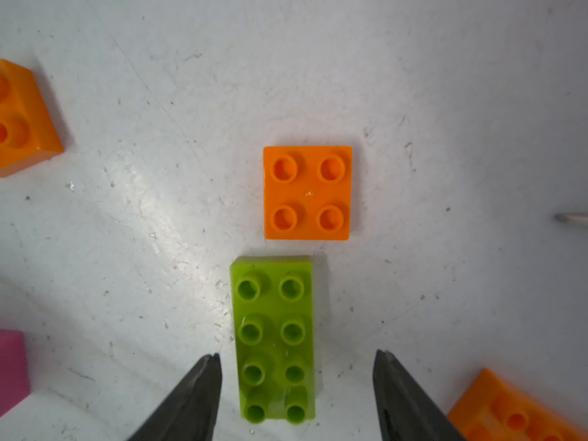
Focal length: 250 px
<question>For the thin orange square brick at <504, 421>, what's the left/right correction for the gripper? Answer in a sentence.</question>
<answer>The TCP must translate sideways to align with the thin orange square brick at <504, 421>, by 80 mm right.</answer>
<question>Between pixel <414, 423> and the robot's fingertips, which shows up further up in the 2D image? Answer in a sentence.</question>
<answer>The robot's fingertips are further up in the 2D image.</answer>
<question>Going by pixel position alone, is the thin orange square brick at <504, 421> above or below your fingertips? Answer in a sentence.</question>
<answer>The thin orange square brick at <504, 421> appears below the fingertips in the 2D image.</answer>
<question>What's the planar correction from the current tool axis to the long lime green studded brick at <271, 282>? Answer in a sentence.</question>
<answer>In gripper coordinates, pointing the fingers straight at the long lime green studded brick at <271, 282> calls for a shift of 10 mm left and 26 mm up.</answer>
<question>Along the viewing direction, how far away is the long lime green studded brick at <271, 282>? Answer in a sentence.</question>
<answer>The distance between the lens and the long lime green studded brick at <271, 282> is 96 mm.</answer>
